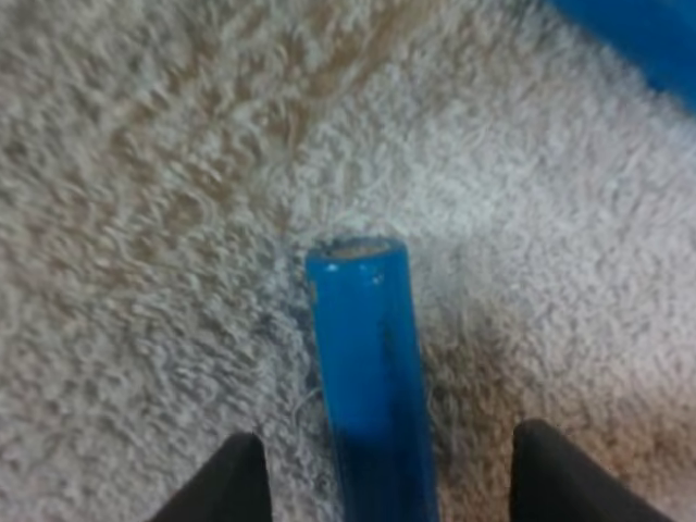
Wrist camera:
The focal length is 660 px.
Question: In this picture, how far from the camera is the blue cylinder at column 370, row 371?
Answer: 111 millimetres or so.

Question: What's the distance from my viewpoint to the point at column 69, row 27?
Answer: Its depth is about 112 millimetres.

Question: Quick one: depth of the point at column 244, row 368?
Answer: About 129 millimetres from the camera.

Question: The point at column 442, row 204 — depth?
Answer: It's roughly 121 millimetres from the lens.

